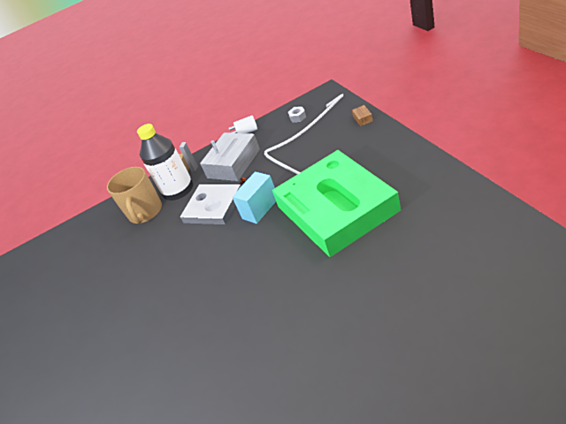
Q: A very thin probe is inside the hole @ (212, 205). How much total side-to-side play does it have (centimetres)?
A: 3.2 cm
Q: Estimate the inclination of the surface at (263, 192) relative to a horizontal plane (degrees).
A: 90°
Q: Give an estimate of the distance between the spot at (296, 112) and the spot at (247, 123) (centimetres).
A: 11.0 cm
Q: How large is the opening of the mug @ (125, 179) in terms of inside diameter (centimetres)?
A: 7.3 cm
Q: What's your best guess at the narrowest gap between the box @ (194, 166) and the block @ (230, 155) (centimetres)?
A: 4.0 cm
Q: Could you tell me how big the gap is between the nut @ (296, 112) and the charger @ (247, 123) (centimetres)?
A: 7.4 cm
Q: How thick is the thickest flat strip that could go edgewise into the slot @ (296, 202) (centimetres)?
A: 1.4 cm
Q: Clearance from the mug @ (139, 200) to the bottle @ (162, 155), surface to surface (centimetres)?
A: 0.6 cm
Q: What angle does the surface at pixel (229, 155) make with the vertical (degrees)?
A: 85°
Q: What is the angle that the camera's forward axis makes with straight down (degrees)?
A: 49°
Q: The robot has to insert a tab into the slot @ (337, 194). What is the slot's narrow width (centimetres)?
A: 3.5 cm
